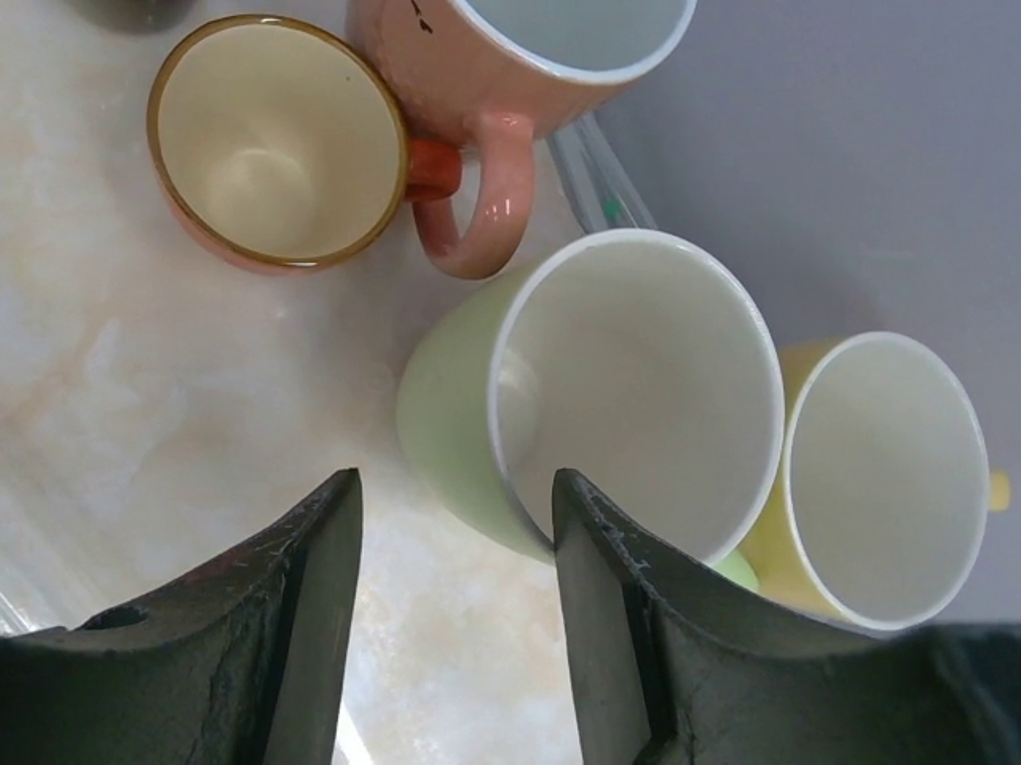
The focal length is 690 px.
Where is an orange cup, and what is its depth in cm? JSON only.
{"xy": [270, 144], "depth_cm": 21.5}
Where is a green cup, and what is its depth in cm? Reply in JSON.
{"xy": [638, 383], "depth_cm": 20.4}
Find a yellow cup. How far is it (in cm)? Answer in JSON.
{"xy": [884, 478], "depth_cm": 21.5}
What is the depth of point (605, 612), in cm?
9.4
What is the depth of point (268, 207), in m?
0.22
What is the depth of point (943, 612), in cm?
26.0
